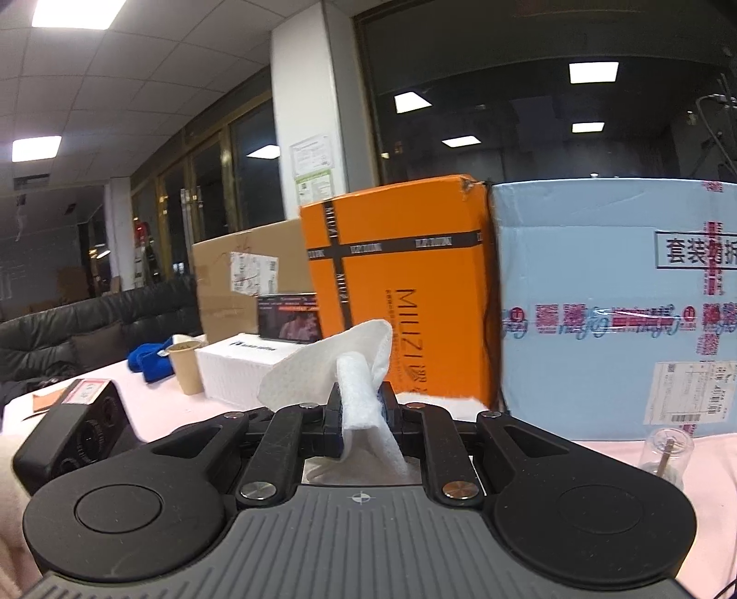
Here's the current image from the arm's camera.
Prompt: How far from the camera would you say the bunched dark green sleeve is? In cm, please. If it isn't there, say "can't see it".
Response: can't see it

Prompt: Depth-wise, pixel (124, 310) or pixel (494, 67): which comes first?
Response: pixel (124, 310)

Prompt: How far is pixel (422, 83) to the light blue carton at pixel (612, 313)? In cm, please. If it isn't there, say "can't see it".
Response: about 266 cm

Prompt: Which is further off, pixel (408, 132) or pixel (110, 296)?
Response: pixel (408, 132)

